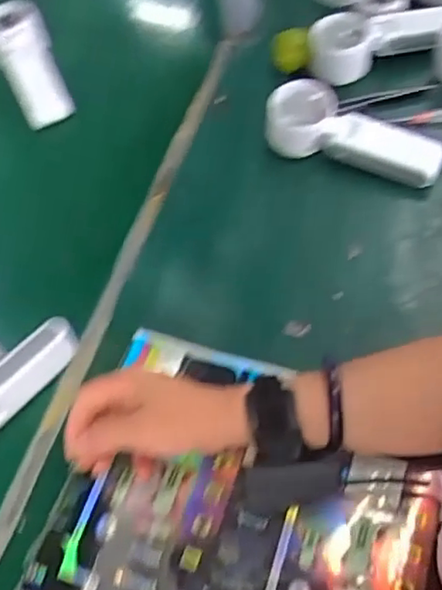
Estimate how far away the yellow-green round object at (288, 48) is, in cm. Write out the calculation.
Edge pixels: (290, 28), (290, 74)
True span ≈ 5.0 cm
Span in pixels = 74 − 28 = 46 px
Focal length ≈ 610 px
Distance from the camera = focal length × true span ÷ span in pixels = 610 × 5.0 ÷ 46 = 66.3 cm
